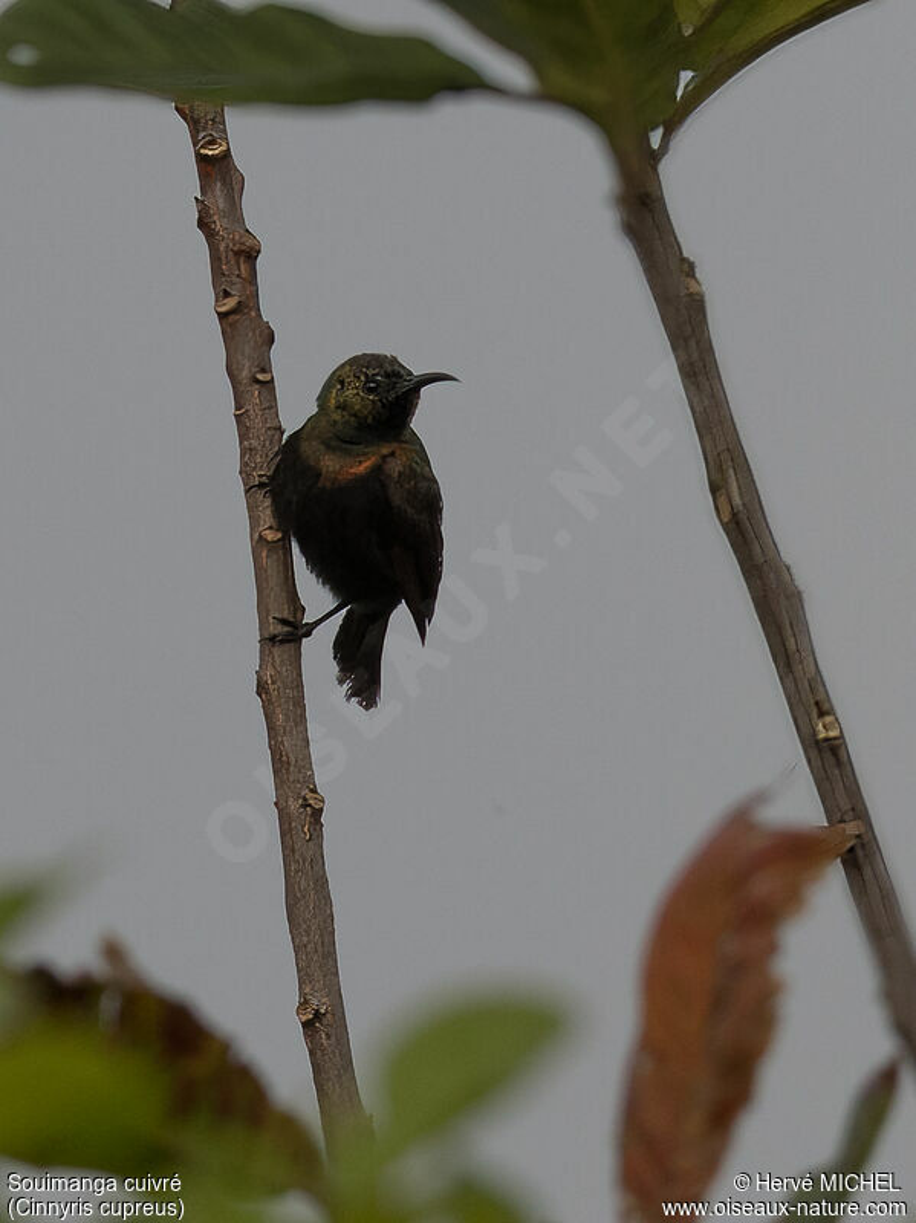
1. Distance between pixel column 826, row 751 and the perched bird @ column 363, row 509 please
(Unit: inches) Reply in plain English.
It comes to 13.4 inches.
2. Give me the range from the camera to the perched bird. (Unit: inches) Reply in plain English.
The perched bird sits about 23.8 inches away.
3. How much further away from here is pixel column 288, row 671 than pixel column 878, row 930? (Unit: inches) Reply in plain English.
by 7.4 inches
